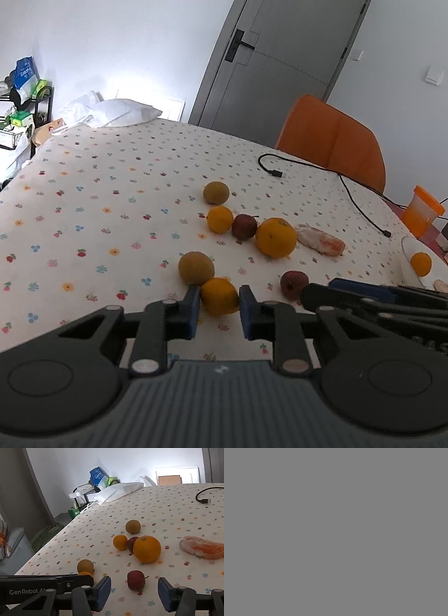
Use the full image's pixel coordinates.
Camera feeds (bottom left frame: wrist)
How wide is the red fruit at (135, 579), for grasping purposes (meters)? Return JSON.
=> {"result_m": 0.023}
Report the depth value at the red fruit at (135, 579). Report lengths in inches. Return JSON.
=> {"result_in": 7.5}
